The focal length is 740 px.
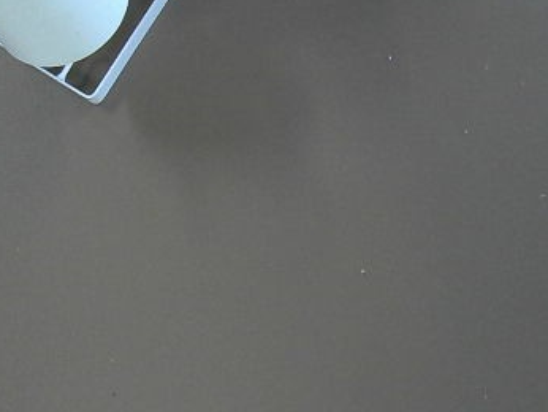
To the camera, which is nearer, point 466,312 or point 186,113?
point 466,312

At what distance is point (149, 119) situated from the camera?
0.469 m

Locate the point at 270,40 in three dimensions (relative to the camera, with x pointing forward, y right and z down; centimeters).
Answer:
(46.9, -0.2, -10.5)

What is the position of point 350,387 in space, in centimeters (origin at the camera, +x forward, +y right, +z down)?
(43.5, 4.6, 10.8)

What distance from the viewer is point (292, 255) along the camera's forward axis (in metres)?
0.449

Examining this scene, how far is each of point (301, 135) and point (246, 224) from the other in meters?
0.065

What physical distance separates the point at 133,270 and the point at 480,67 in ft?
0.815

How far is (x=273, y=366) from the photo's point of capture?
441 mm

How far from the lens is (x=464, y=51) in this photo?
0.457 meters

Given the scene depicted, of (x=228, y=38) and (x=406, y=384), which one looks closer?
(x=406, y=384)

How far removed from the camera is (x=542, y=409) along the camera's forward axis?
42.4cm

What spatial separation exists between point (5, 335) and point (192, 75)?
0.654 feet

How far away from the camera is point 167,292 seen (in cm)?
45.3

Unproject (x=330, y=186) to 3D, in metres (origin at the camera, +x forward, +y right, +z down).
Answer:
(0.453, 0.035, -0.012)

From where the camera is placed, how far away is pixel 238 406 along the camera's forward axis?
439 mm

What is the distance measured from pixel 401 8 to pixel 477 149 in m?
0.101

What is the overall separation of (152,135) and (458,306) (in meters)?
0.216

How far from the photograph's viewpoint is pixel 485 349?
0.432 m

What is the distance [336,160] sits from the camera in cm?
45.5

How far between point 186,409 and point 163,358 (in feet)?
0.108

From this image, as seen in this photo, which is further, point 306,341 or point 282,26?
point 282,26
